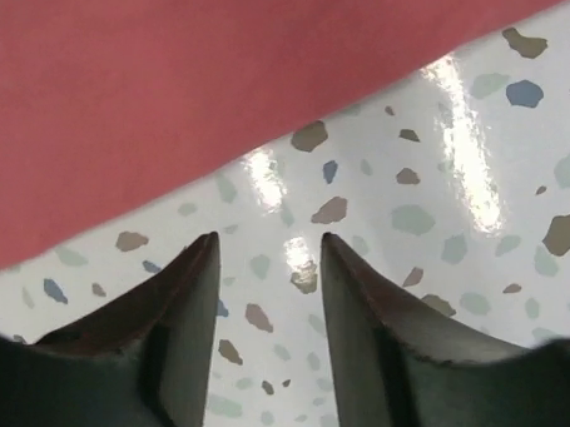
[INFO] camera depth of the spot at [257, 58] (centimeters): 23.2
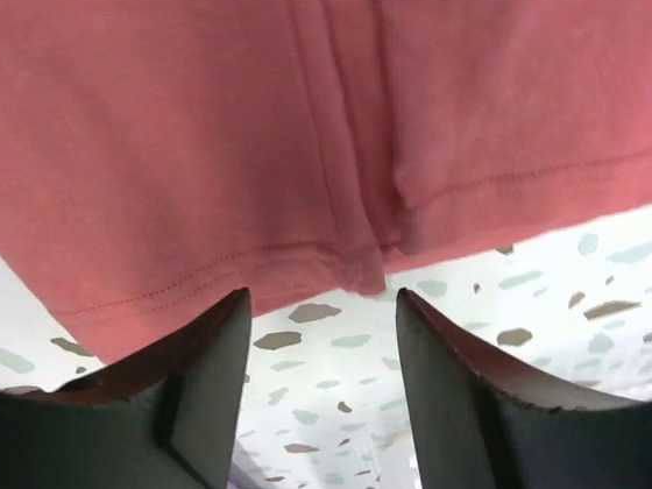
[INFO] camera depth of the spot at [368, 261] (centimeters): 16.0
